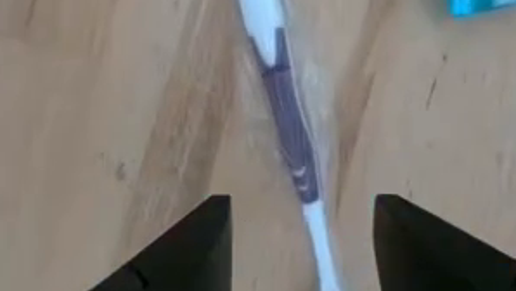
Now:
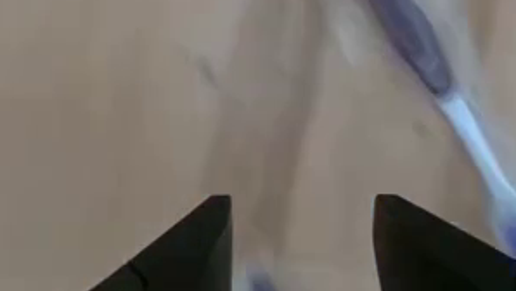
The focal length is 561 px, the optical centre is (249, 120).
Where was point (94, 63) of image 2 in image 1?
[32, 161]
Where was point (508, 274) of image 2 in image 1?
on the gripper
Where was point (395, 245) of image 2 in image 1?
on the gripper
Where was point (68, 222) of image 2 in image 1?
[5, 281]
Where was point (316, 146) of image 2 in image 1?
hidden
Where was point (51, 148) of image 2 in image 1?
out of view
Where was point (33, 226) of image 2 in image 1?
out of view
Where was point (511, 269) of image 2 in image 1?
on the gripper
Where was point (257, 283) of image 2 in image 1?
out of view
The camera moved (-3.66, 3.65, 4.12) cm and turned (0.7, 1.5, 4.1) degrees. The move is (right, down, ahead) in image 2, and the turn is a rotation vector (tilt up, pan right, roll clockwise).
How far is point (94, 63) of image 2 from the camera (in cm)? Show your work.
In image 1: (32, 161)
Lens distortion: small
Without the rotation = (32, 161) rotated by (-0.7, -1.5, -4.1) degrees = (18, 184)
Disparity in y = 184 - 63 = 121 px
Pixels from centre = 184 - 120 = 64 px
Depth = (focal length · move down - pixels from centre · move ahead) / disparity = (561 · 3.65 - 64 · 4.12) / 121 = (2047.65 - 263.68) / 121 = 1783.97 / 121 = 14.7 cm
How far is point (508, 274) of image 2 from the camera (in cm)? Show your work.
In image 1: it moves with the camera, so can't triangulate
Depth by eye ≈ 7.1 cm
